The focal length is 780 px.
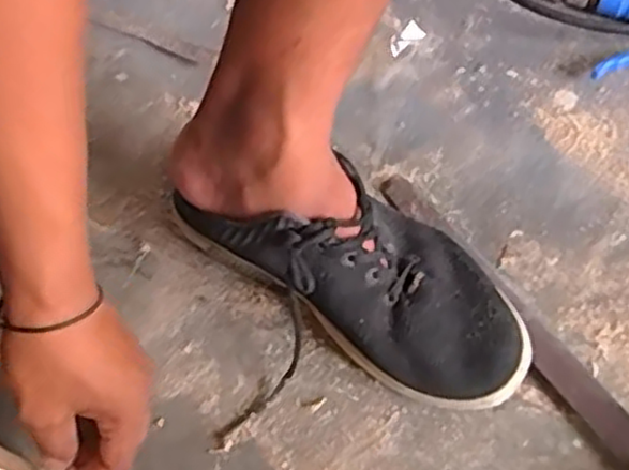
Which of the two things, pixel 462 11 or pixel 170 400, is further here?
pixel 462 11

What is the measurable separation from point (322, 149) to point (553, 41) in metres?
0.278

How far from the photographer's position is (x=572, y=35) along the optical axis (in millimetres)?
638

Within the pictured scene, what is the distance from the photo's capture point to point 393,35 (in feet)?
2.093

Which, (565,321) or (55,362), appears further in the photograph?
(565,321)

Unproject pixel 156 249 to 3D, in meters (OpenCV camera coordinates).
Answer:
(-0.113, 0.011, 0.565)

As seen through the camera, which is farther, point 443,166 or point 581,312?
point 443,166

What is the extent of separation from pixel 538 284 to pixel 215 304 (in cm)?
22.5

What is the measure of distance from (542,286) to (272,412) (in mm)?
204

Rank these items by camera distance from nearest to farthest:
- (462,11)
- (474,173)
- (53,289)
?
(53,289) < (474,173) < (462,11)

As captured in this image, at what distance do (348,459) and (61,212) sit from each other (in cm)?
24.1

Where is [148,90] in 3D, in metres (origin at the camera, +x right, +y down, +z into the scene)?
(-0.134, -0.116, 0.638)

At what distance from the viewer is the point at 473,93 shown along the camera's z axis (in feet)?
2.024

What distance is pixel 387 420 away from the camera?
498 millimetres

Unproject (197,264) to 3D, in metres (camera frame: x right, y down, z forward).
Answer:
(-0.083, 0.022, 0.558)

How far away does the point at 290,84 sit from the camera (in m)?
0.438

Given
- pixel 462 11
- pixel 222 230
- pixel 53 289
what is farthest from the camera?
pixel 462 11

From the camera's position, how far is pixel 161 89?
0.635 m

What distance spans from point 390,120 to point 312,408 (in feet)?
0.766

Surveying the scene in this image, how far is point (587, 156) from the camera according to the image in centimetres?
58.4

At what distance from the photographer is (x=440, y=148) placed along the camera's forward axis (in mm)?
591

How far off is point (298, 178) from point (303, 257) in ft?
0.155

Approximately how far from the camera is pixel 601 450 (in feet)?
1.570
